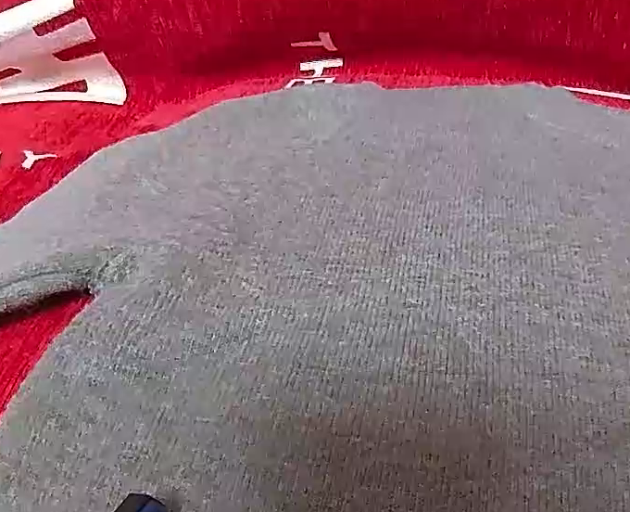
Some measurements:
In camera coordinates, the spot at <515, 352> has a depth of 5.2 inches.
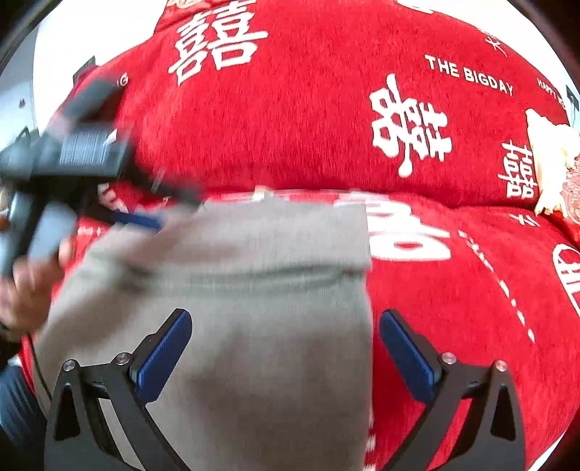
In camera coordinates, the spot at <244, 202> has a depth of 15.6 inches.
